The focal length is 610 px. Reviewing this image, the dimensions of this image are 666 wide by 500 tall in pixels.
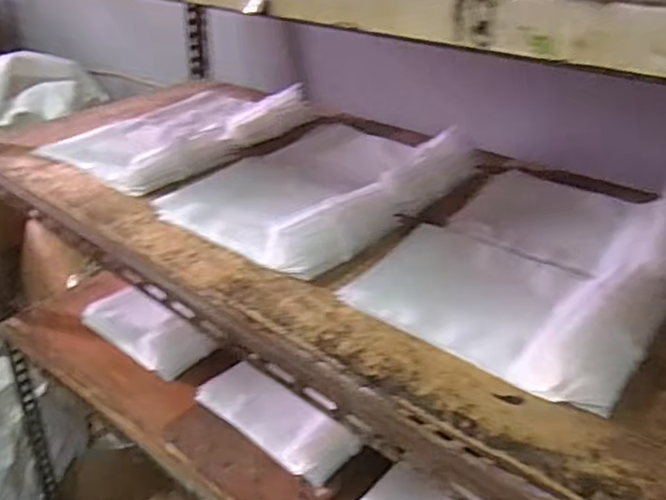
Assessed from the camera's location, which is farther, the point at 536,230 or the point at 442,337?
the point at 536,230

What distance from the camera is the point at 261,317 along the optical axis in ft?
1.972

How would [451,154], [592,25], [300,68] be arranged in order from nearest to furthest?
1. [592,25]
2. [451,154]
3. [300,68]

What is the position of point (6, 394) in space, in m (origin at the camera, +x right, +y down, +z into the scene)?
(-0.652, 0.288, 1.225)

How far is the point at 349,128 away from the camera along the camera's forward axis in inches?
38.46

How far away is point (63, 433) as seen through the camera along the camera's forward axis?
4.598 feet

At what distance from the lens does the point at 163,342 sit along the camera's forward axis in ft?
3.248

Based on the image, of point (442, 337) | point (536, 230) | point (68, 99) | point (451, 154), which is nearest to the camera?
point (442, 337)

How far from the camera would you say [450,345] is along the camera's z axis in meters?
0.548

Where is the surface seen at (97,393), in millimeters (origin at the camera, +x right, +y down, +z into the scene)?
(-367, 224, 960)

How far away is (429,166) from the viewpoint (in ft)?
2.658

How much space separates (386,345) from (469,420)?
10.7 centimetres

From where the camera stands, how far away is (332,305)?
611mm

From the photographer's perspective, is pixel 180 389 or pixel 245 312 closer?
pixel 245 312

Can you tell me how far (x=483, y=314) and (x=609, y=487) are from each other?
0.633ft

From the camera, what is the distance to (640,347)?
0.521m

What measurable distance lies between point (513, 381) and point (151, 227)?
468 mm

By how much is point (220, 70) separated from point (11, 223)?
61.6 cm

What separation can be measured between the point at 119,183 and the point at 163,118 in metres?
0.249

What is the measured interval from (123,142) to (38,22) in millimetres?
1313

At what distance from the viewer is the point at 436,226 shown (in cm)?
72.7

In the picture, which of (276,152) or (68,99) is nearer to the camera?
(276,152)

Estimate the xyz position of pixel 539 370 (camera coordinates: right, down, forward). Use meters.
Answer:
(0.171, 0.100, 0.509)
